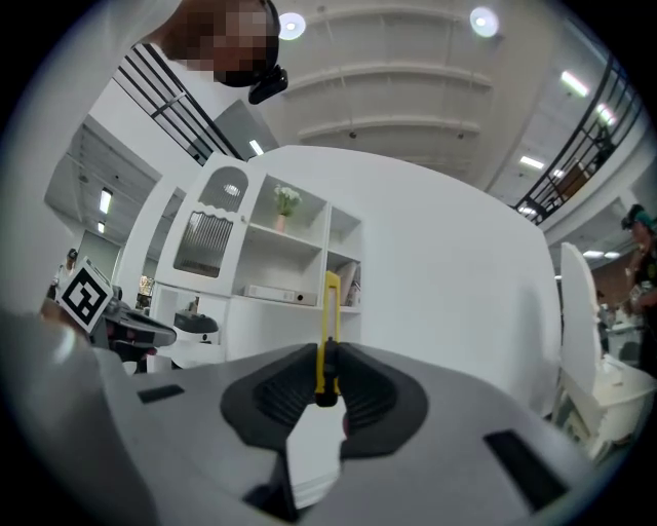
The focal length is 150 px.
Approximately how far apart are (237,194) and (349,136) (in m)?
4.548

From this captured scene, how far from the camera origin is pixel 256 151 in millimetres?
3632

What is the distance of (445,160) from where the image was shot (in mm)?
3529

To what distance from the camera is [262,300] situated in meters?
0.603

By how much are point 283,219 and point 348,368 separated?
2.683 feet

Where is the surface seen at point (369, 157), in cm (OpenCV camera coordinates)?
(47.0, -125.0, 156.5)

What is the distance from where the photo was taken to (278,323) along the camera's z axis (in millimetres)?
1231

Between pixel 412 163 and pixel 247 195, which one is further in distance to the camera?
pixel 412 163

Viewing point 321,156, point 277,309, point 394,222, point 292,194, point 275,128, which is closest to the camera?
point 292,194

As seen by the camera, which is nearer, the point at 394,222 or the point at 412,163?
the point at 394,222

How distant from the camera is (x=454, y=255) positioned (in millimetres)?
935

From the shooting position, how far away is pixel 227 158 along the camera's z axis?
599 millimetres

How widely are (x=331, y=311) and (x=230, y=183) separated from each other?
78.1 centimetres

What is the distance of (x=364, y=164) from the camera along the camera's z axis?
1511 millimetres

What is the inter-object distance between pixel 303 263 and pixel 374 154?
1595 mm

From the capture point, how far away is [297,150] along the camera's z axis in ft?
6.692

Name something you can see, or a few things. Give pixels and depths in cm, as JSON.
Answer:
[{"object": "yellow utility knife", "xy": [331, 320], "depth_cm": 11.9}]

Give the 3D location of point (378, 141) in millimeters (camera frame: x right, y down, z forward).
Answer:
(1409, -3515, 3607)
